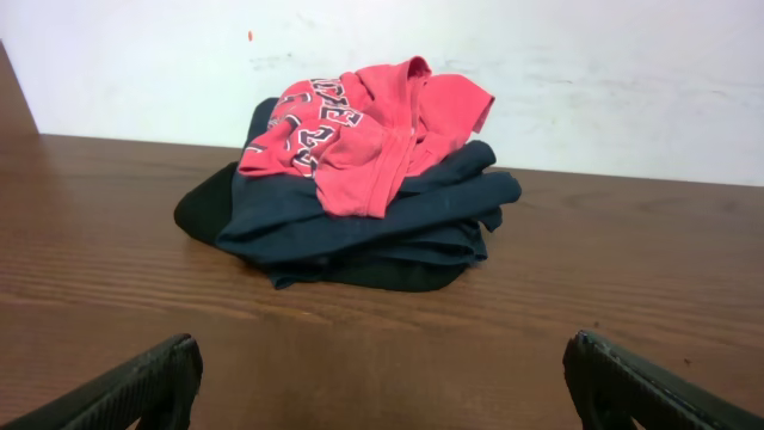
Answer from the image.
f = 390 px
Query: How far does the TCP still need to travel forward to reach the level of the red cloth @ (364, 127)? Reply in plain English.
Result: Something like 296 mm.
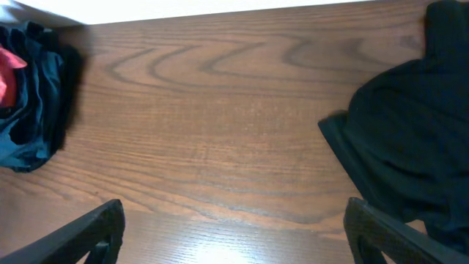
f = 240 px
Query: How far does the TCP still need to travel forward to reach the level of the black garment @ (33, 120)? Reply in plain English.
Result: Something like 279 mm.
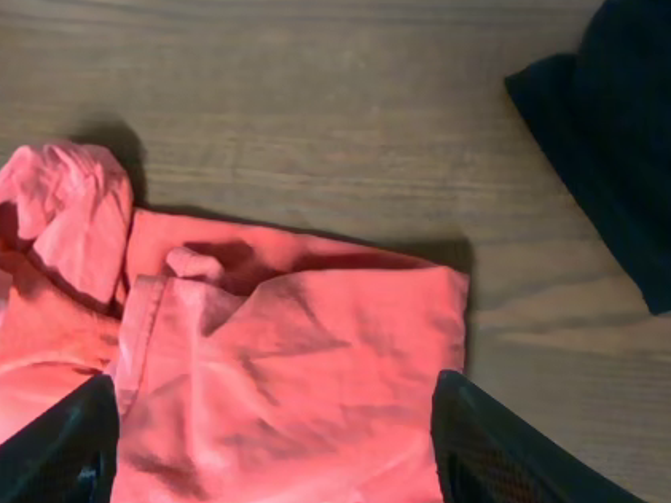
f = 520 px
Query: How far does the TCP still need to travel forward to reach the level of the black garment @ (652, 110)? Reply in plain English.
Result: Something like 204 mm.
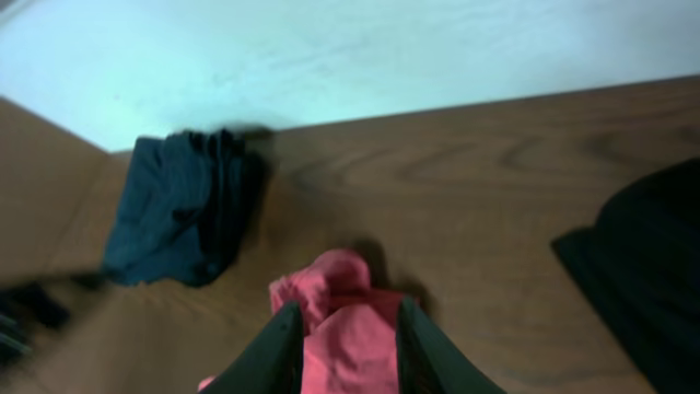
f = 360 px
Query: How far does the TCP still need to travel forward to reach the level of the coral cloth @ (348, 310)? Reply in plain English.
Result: Something like 222 mm.
